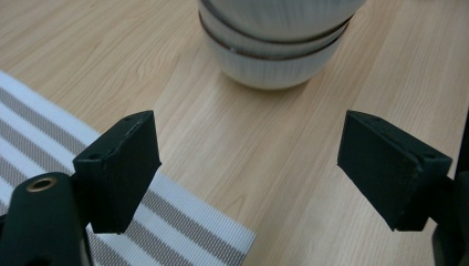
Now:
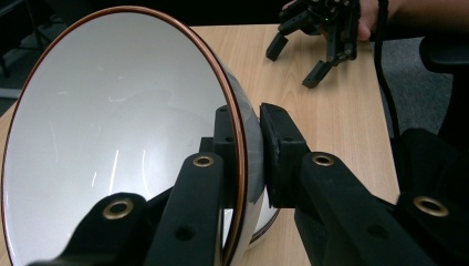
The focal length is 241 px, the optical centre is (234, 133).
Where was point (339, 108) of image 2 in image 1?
[425, 20]
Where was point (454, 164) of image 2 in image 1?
out of view
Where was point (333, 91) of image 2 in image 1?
[425, 4]
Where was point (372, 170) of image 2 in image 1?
[440, 84]
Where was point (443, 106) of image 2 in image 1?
out of view
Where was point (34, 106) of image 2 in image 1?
out of view
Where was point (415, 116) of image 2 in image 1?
out of view
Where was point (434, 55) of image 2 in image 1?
out of view
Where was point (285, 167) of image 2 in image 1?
on the gripper
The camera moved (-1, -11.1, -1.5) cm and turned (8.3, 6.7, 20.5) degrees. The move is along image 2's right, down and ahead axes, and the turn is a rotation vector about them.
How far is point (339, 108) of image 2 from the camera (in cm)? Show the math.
Same point in image 1: (425, 20)
Lens distortion: small
With the camera's turn undone = (425, 20) rotated by (-8.3, -6.7, -20.5) degrees = (335, 19)
Shift in y = 19 - 108 = -89 px
Pixels from centre = 19 - 133 = -114 px
Depth = (focal length * move down - pixels from centre * move ahead) / shift = (241 * (-11.1) - (-114) * (-1.5)) / (-89) = (-2675.1 - 171) / (-89) = -2846.1 / (-89) = 32.0 cm
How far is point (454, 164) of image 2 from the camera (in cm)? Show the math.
Same point in image 1: out of view, so can't triangulate
Depth by eye: about 31.8 cm
